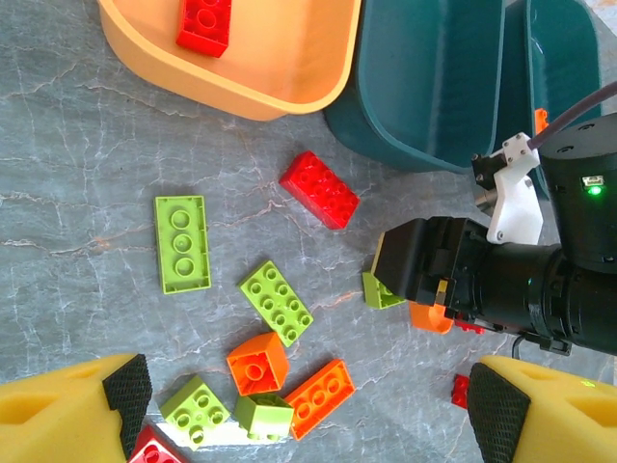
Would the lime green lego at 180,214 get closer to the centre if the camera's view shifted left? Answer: yes
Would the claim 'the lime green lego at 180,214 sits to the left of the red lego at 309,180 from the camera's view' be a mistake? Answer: no
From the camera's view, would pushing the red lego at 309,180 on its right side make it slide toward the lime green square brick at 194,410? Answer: yes
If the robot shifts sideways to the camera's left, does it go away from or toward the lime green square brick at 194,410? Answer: toward
